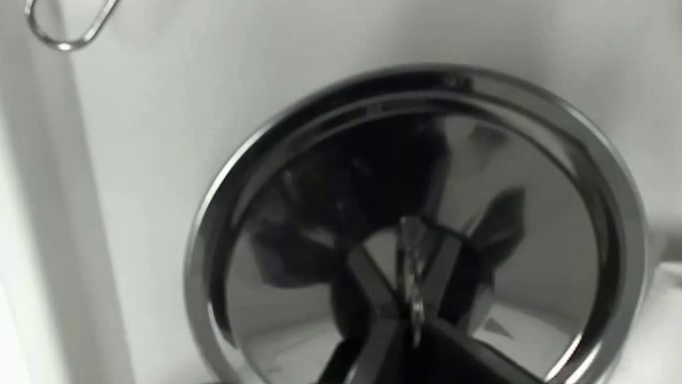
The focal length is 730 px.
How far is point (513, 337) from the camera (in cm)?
20.7
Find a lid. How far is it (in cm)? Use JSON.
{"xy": [427, 153], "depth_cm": 19.7}
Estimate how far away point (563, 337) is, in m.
0.203
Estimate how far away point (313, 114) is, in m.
0.195
